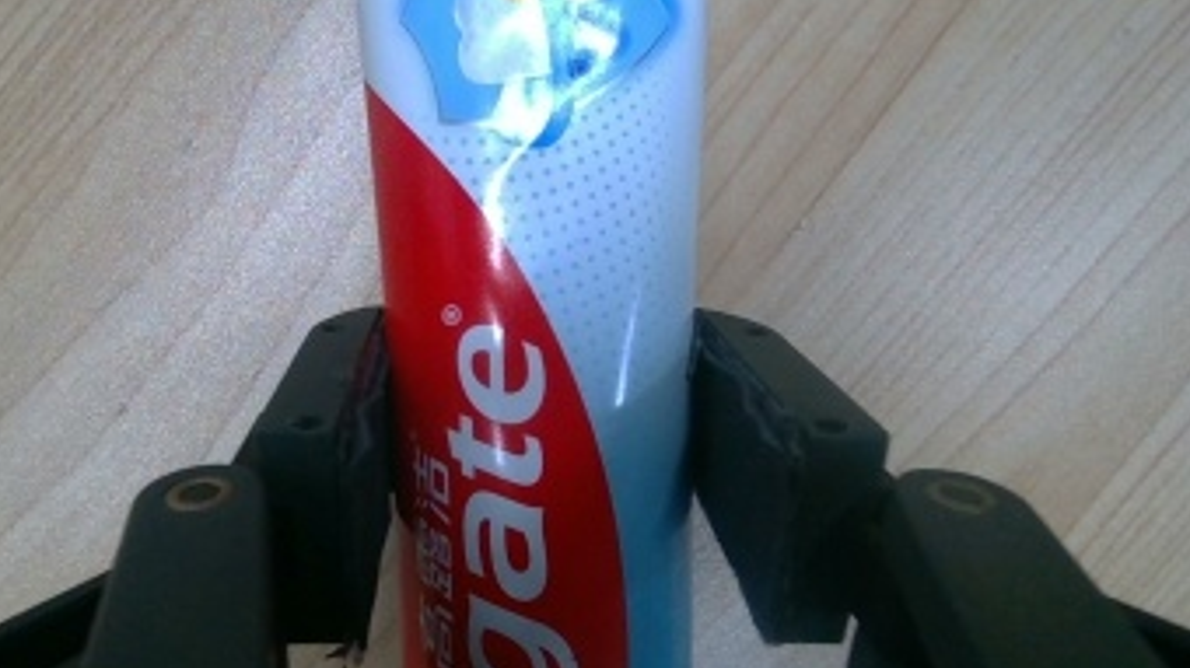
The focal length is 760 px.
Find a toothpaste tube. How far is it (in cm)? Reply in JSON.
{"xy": [533, 57], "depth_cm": 7.3}
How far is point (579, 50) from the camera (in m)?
0.073
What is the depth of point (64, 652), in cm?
6.7
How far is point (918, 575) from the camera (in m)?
0.062
